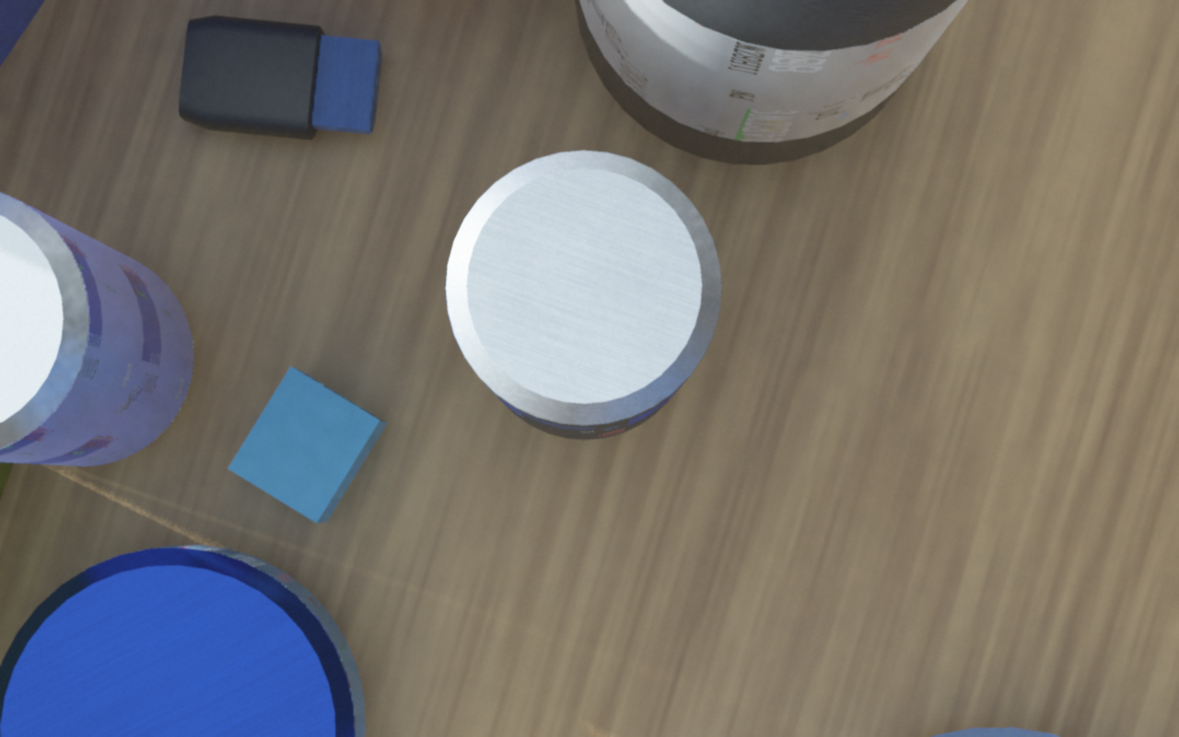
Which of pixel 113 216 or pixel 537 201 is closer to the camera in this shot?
pixel 537 201

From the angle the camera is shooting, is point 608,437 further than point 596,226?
Yes

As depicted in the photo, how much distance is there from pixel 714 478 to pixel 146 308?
14.7 cm

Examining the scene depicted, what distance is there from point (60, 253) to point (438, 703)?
0.577 ft

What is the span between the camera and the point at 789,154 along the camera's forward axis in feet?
1.928

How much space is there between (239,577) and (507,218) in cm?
13.9

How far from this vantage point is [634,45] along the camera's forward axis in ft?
1.672

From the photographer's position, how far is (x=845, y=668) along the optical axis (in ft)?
1.951

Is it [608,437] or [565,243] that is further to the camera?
[608,437]

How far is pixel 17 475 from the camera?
1.959 ft

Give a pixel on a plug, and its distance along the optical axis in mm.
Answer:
(277, 78), 586 mm

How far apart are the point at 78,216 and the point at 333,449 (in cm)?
9.0

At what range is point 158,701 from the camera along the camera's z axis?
559 mm

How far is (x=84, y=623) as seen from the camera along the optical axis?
1.838 feet

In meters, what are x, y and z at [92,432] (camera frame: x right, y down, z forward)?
(-0.106, 0.014, 0.518)

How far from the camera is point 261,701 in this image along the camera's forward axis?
0.559 m

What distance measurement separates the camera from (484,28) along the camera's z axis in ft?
1.978

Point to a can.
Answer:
(584,292)

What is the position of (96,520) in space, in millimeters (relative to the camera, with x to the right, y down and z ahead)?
(-121, 37, 597)
